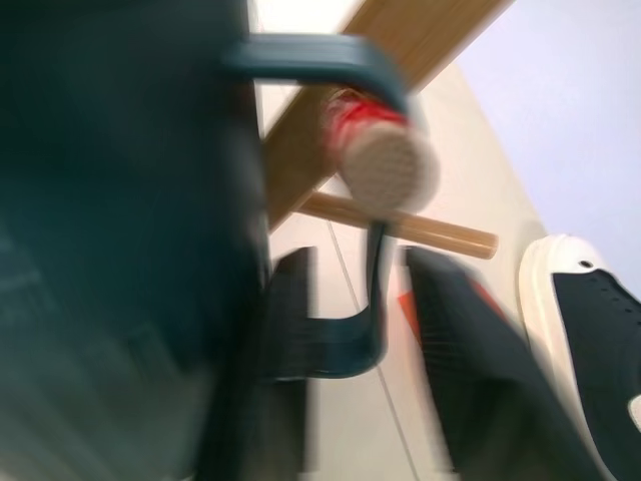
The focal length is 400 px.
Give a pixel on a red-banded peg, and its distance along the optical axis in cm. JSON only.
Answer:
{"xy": [384, 161], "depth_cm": 6.1}

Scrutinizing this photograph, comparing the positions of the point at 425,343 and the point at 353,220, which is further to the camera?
the point at 353,220

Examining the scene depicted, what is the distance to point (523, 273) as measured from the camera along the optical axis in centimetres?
38.5

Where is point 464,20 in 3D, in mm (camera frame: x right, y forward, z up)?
(33, 86, 48)

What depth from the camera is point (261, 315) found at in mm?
71

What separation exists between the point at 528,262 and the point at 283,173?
0.353 m

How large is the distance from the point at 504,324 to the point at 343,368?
0.143 feet

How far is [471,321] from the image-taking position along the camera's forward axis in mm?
65

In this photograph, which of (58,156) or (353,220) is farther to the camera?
(353,220)

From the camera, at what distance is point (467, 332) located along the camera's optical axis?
0.064 metres

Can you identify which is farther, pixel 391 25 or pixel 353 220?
pixel 353 220

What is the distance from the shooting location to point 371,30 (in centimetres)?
8.9

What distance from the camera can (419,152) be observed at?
62mm

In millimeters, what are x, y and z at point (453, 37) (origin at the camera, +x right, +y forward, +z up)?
(31, 89, 46)

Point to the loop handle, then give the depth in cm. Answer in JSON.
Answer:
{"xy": [342, 77], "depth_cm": 5.9}

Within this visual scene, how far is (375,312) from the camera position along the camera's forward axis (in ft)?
0.317

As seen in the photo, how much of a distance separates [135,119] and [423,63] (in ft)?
0.228

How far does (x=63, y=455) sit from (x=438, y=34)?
12.1cm

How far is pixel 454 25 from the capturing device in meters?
0.086
